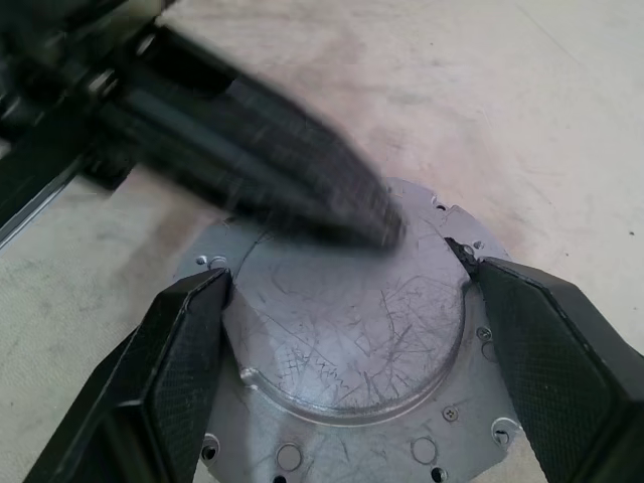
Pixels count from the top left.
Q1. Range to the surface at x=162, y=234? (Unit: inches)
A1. roughly 4.8 inches

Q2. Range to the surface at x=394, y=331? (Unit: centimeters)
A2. roughly 9.1 centimeters

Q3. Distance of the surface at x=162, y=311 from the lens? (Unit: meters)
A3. roughly 0.072 meters

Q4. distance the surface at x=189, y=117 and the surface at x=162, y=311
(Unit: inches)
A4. roughly 1.6 inches

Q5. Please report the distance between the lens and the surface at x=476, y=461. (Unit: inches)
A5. roughly 3.2 inches

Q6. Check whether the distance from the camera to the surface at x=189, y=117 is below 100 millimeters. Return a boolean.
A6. true

